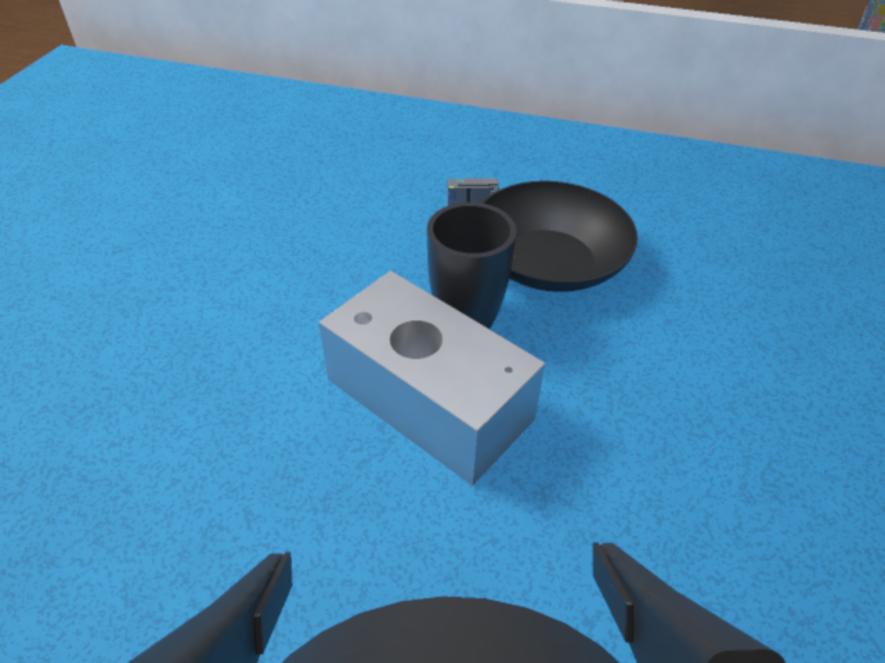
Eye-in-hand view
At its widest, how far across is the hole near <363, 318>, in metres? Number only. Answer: 0.014
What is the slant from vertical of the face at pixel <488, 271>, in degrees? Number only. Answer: 1
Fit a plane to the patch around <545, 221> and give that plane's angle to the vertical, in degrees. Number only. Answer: 56
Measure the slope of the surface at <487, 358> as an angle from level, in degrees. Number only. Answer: 0
